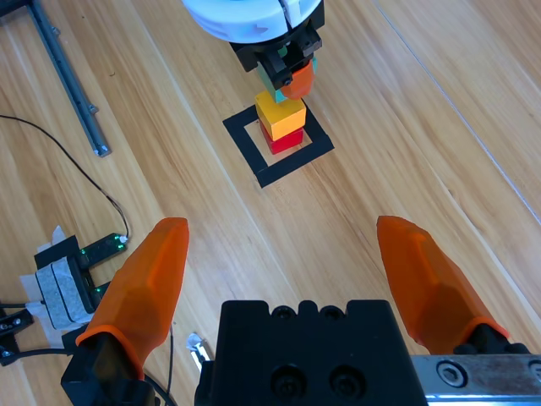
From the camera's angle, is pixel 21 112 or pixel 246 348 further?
pixel 21 112

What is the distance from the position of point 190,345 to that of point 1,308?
0.233m

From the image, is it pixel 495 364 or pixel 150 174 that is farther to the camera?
pixel 150 174

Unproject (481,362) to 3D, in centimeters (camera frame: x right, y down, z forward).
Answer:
(4.9, 3.6, 7.7)

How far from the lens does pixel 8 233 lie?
408mm

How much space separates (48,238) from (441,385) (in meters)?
0.456

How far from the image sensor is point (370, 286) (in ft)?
1.231

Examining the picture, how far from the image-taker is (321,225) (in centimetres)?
39.1

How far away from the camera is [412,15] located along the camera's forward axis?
0.433 m

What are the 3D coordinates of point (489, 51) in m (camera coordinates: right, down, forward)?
(0.280, -0.202, 0.417)

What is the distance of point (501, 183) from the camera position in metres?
0.386

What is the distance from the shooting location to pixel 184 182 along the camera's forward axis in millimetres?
409

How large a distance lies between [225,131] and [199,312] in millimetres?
221

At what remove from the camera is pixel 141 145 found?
421 mm

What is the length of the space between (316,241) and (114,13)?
420mm

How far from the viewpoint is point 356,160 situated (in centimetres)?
40.2

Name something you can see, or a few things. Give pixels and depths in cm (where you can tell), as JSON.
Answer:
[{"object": "tape square", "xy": [275, 173], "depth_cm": 40.5}, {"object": "black cable", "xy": [79, 168]}, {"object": "metal rail", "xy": [72, 80], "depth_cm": 42.9}]

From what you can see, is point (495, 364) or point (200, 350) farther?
point (200, 350)
